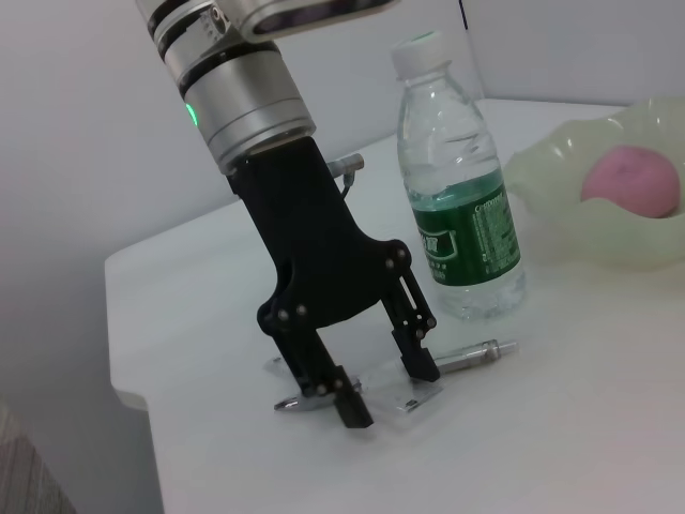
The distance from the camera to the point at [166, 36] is 315 mm.
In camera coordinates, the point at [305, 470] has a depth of 345 mm.
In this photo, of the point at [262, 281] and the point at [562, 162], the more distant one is the point at [262, 281].
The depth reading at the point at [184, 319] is 587 mm.
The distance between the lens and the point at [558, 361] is 362 mm.
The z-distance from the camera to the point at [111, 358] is 564 mm.
